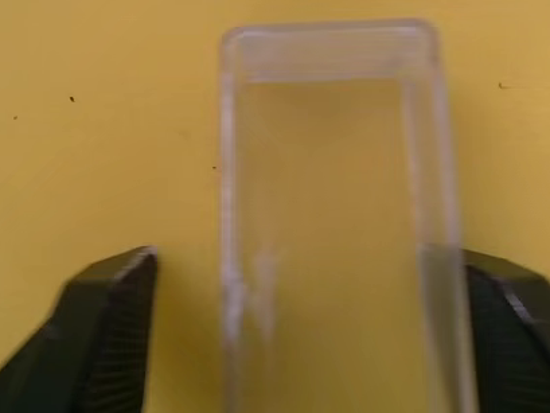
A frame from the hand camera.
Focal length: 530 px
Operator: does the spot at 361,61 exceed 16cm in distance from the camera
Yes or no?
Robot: No
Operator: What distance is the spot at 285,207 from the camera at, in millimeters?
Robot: 100mm
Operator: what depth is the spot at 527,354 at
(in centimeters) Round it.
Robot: 7cm
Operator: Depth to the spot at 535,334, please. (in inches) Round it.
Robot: 3in
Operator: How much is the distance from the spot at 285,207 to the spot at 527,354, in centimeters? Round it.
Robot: 5cm
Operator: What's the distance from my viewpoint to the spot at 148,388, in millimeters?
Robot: 92mm
